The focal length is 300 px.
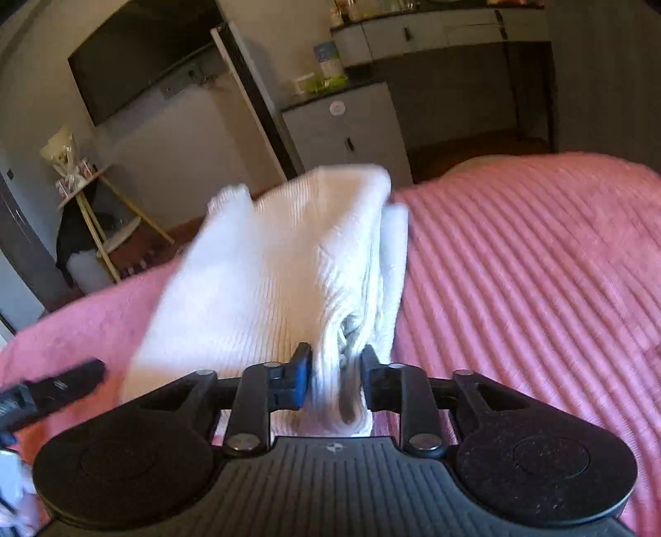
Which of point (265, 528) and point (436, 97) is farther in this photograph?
point (436, 97)

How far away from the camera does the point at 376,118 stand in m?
0.995

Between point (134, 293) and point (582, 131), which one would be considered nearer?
point (134, 293)

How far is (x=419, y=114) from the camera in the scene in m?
1.303

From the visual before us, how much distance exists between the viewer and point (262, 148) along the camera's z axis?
4.927 feet

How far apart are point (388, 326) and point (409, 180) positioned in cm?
112.0

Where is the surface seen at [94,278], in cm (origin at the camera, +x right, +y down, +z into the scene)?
(-159.1, -1.1, 156.2)

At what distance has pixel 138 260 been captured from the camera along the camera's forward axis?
1.664 meters

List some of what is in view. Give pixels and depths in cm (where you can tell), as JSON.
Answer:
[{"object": "bedspread", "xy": [537, 268], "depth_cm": 16.2}, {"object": "dark TV", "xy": [136, 58], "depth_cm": 100.9}, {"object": "white garment", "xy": [281, 264]}]

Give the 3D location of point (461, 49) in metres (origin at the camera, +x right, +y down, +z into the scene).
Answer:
(0.583, -1.077, 1.053)

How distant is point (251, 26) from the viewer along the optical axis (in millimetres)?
1004

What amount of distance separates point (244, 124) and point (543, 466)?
5.537 ft

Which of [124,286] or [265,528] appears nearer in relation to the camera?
[265,528]

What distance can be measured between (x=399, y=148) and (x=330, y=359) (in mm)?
1114

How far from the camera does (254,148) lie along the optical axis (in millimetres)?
1502

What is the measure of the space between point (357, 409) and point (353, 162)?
1116 mm

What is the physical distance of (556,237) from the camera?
17.0 centimetres

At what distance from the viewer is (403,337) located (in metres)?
0.169
